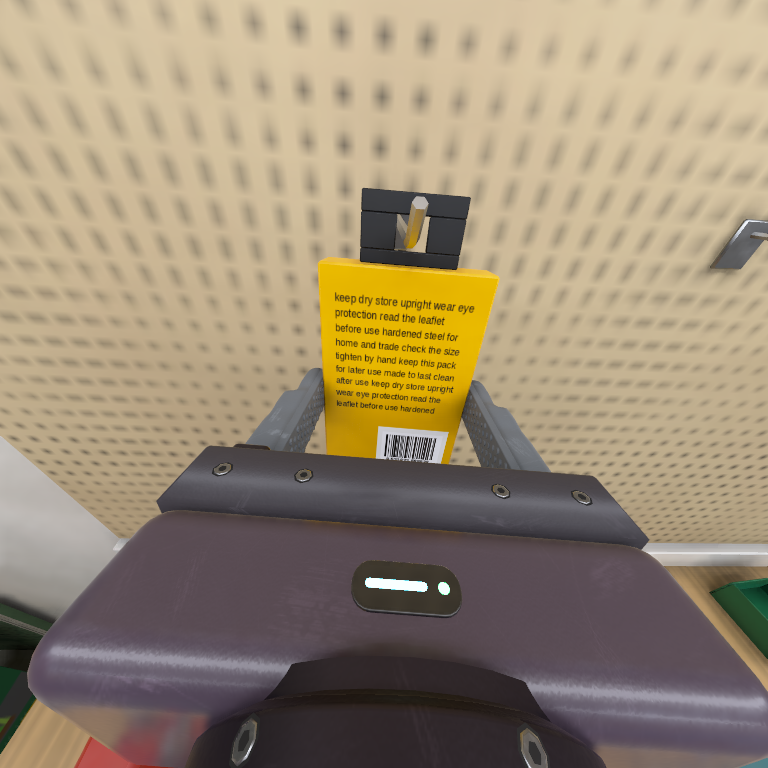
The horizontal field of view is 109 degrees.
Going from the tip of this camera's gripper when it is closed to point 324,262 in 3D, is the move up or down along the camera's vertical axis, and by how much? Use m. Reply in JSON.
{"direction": "up", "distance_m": 0.056}

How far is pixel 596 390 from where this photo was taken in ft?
1.075

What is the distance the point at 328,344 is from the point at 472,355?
73 millimetres

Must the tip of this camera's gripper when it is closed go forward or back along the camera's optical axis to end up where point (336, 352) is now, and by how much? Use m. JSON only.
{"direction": "back", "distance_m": 0.025}

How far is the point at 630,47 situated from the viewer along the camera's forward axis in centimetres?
16.5

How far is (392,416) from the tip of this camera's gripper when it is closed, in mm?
17

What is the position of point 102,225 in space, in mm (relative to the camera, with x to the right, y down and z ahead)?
(-225, -127, 217)

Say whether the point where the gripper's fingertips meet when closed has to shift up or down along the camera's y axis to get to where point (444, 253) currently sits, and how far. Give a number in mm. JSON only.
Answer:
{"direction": "up", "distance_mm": 61}

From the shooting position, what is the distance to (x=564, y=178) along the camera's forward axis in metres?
0.203

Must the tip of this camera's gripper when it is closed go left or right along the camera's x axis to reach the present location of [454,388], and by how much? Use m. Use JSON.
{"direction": "right", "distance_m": 0.032}

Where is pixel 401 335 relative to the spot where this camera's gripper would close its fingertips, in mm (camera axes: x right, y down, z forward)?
(2, -27, -31)

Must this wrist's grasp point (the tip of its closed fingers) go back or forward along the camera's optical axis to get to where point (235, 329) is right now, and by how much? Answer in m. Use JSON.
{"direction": "forward", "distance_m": 0.108}

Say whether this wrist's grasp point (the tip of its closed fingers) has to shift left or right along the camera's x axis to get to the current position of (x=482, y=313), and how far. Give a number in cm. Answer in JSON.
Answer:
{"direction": "right", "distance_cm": 3.9}

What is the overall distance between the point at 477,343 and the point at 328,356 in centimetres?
7.5

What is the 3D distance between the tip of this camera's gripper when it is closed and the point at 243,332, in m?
0.193

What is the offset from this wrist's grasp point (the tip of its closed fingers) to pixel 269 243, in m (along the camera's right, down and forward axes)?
(-0.102, -0.120, 0.063)

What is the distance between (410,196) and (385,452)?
13.5 centimetres

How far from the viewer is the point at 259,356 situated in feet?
0.956

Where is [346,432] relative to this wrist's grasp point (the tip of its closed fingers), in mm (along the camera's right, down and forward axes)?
(-29, 27, 1)

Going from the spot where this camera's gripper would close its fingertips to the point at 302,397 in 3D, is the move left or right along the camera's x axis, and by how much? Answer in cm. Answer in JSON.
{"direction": "left", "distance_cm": 4.4}
